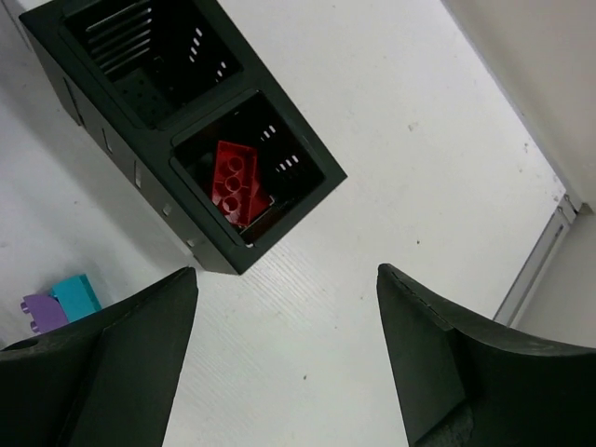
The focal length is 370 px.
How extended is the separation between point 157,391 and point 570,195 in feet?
2.326

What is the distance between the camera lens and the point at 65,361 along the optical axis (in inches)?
2.58

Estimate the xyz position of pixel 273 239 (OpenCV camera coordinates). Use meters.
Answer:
(-0.017, 0.009, 0.241)

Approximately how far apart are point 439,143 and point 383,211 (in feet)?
0.440

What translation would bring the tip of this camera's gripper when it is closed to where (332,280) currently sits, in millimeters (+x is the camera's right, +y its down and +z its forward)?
(41, 40, 253)

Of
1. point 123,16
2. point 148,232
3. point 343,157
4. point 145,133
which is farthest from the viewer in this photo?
point 343,157

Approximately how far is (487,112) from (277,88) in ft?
1.330

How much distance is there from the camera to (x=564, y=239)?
0.604 m

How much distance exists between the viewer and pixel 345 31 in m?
0.440

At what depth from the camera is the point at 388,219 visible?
1.445 ft

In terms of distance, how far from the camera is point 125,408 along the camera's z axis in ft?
0.286

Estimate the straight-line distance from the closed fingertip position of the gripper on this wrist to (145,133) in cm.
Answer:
13.0

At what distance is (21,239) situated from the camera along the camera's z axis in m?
0.292

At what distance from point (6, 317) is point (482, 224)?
0.535 metres

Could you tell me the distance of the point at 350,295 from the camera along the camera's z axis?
40.9 centimetres

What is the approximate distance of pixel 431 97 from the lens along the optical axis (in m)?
0.487

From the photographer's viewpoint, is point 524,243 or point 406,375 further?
point 524,243

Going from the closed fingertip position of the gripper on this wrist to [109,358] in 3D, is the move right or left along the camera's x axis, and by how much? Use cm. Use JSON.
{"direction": "left", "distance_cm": 3.7}

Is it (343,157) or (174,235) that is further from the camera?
(343,157)

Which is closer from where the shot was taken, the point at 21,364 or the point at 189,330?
the point at 21,364

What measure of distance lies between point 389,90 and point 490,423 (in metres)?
0.451

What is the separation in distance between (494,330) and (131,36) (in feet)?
0.970

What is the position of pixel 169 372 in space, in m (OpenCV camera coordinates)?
(-0.042, 0.047, 0.117)

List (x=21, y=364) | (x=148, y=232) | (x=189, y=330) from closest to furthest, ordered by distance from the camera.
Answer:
(x=21, y=364) → (x=189, y=330) → (x=148, y=232)

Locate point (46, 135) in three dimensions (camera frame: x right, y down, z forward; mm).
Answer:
(-213, -76, 305)

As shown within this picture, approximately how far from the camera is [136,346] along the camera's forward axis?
93mm

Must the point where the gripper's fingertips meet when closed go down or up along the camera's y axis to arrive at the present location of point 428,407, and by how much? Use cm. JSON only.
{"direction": "down", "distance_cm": 2.6}
